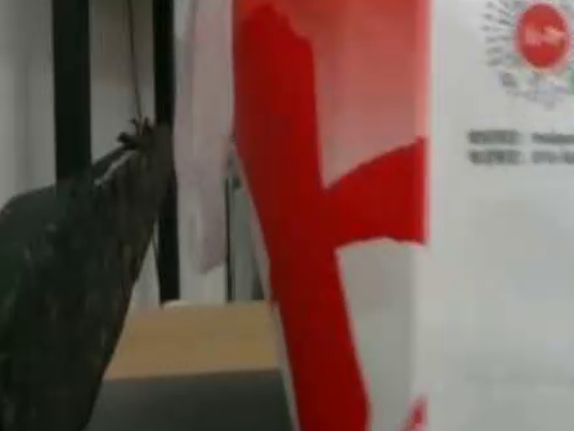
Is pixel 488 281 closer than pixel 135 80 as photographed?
Yes

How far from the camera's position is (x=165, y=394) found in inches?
22.36

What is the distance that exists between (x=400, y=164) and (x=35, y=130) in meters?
0.966

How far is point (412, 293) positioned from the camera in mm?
227

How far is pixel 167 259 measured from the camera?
1541 millimetres

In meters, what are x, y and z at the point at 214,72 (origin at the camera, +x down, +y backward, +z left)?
(-0.049, -0.290, 0.032)

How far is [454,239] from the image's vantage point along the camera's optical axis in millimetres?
224

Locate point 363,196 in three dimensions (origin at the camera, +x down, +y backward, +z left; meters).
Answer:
(-0.006, -0.238, -0.030)

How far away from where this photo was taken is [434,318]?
0.225 m

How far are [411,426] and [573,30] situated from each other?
0.125 m

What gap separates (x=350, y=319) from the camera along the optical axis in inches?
9.56

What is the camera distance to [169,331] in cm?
74.3

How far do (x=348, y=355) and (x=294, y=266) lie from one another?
0.036m

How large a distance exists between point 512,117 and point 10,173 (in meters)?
0.937

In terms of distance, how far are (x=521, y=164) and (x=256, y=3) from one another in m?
0.124

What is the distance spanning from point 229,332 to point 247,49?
1.563 feet

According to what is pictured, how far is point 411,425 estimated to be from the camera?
22.8 cm

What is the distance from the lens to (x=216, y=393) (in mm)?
564

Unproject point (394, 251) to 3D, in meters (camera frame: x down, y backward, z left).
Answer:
(0.010, -0.231, -0.040)
